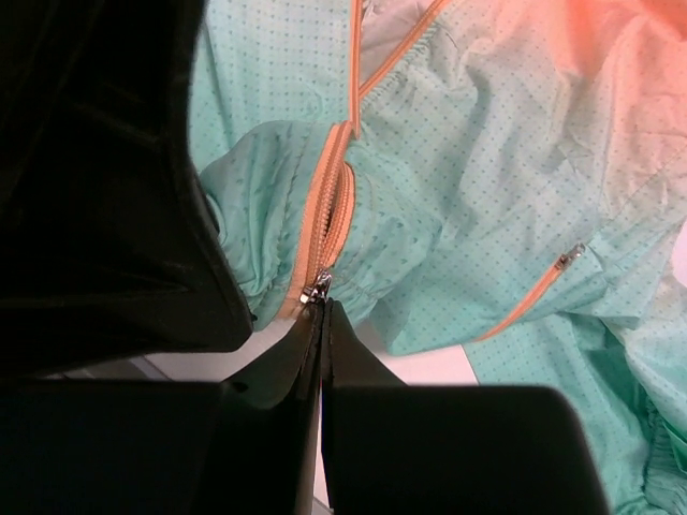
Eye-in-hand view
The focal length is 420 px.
what depth is the small pocket zipper at [531, 295] at 0.286 meters.
How far away does the spot at [89, 303] sit from the point where this was shot? 0.086 meters.
What distance is the spot at [491, 96] from the camera at? 0.274 meters.
0.4 meters — is the spot at [597, 70] closer than that to the camera? Reply YES or NO. YES.
distance the small pocket zipper at [531, 295] and the spot at [491, 96] 0.136 meters.
What's the camera depth reading for the spot at [158, 191]? 0.074 meters.
